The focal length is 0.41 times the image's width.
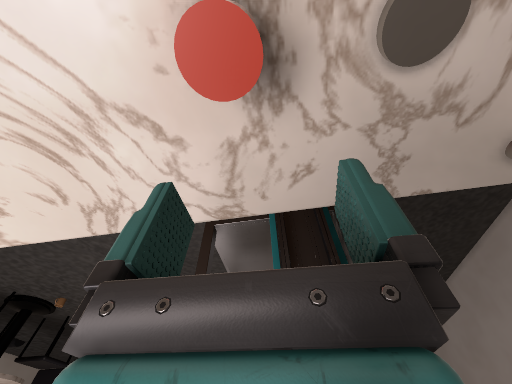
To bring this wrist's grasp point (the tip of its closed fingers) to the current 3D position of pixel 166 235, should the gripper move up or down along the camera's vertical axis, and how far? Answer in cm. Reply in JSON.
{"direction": "down", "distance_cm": 1.9}

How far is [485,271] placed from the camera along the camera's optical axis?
79.13 inches

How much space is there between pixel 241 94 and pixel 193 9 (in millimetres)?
75

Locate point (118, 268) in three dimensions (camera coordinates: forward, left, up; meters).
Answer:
(0.083, 0.052, -0.029)

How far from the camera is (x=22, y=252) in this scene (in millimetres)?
2043

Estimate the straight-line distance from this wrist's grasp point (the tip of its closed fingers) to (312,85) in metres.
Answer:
0.238

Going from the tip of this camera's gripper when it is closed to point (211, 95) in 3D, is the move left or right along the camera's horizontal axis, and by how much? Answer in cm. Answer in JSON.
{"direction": "left", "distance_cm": 4.6}

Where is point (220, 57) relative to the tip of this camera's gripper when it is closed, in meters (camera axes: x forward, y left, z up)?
(0.070, 0.033, 0.125)

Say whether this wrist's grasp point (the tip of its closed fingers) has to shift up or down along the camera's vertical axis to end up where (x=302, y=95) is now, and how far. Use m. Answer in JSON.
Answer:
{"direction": "up", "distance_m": 0.138}

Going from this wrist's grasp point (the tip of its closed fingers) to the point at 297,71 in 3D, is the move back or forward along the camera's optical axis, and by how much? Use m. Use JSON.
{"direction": "forward", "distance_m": 0.159}

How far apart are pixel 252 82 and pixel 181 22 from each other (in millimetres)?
75

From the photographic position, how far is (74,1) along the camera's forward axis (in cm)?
24.2

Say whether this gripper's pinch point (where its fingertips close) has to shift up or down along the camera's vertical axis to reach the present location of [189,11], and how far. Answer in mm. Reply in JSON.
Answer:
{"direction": "up", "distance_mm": 150}

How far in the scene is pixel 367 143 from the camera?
0.361 meters

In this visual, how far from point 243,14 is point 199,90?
0.075 m

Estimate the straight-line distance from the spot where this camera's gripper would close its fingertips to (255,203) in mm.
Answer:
314

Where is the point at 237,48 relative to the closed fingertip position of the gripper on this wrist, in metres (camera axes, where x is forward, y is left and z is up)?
(0.066, 0.017, 0.131)

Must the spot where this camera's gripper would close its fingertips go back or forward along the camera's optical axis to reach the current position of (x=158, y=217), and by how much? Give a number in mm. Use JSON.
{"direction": "back", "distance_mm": 24}

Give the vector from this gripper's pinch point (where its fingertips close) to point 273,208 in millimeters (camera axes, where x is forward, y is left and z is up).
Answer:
(323, -35, -31)

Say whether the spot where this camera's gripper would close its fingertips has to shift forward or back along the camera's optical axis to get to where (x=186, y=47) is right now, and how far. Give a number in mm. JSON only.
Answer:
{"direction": "forward", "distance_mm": 65}
